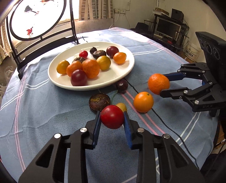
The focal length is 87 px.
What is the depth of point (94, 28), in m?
0.909
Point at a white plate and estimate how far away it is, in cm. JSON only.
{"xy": [90, 87], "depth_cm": 15.2}
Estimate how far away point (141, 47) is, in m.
0.364
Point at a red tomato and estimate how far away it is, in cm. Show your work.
Location: (112, 117)
Endpoints: (103, 108), (121, 125)
Span in pixels = sqrt((121 - 103)^2 + (125 - 108)^2) = 25 px
Physical span ≈ 3.1 cm
Depth = focal length * physical span / span in pixels = 87 * 3.1 / 25 = 10.8 cm
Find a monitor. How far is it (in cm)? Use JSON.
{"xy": [168, 29], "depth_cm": 88.6}
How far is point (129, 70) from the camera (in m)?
0.184
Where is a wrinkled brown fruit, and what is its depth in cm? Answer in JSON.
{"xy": [99, 102], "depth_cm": 14.6}
